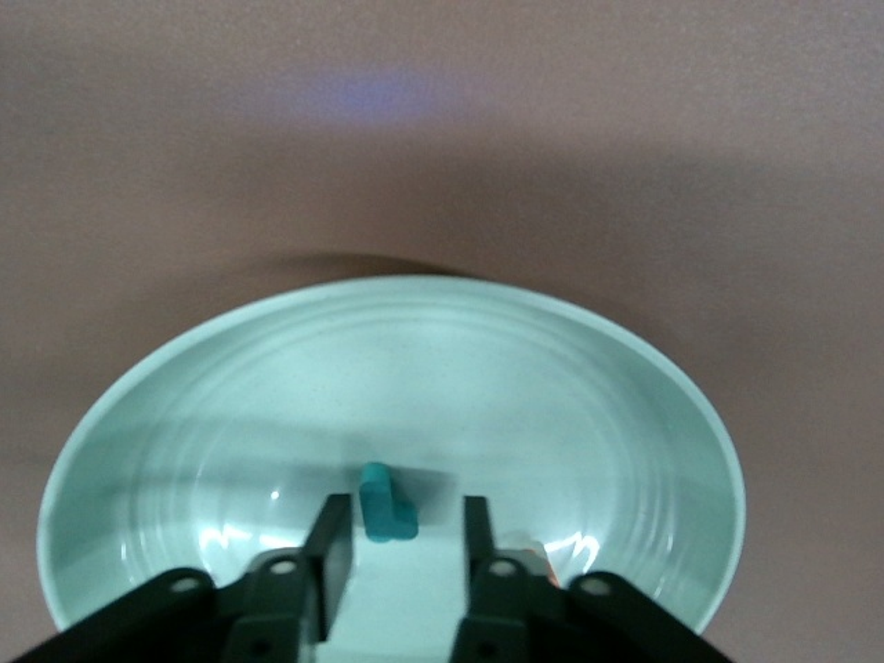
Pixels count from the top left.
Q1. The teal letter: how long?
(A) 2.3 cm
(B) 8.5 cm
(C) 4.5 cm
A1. (A) 2.3 cm

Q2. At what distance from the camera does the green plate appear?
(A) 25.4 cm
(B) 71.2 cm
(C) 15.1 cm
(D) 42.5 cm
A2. (C) 15.1 cm

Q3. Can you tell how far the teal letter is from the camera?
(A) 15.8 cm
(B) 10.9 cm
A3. (A) 15.8 cm

